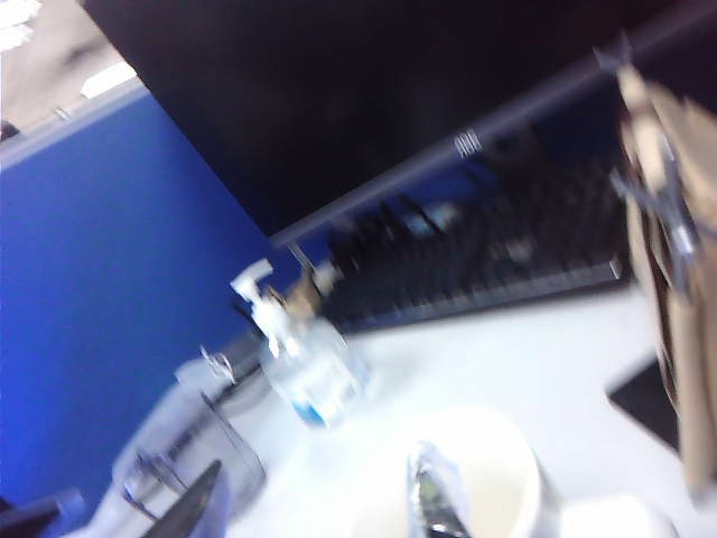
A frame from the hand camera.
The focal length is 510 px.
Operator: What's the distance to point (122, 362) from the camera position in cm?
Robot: approx. 74.0 centimetres
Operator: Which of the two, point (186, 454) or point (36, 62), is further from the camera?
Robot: point (36, 62)
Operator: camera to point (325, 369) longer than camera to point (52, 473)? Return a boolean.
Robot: false
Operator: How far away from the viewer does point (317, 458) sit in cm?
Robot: approx. 47.9 centimetres
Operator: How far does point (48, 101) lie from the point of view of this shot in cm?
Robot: approx. 433.5 centimetres
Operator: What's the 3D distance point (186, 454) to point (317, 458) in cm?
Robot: approx. 27.5 centimetres
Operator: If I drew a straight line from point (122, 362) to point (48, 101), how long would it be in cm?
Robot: approx. 455.4 centimetres
